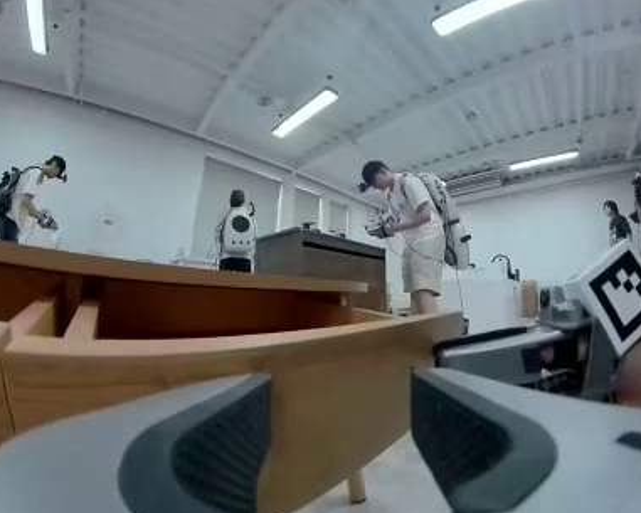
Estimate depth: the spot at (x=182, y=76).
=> Roughly 8 feet.
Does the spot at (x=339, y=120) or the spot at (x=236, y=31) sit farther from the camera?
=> The spot at (x=339, y=120).
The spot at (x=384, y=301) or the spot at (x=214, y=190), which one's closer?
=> The spot at (x=384, y=301).
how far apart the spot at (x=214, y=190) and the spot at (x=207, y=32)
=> Roughly 7 feet.
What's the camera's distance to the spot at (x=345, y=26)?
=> Roughly 6 feet.
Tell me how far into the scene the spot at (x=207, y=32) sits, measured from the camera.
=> Roughly 6 feet.
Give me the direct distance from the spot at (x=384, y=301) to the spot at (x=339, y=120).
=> Roughly 9 feet.
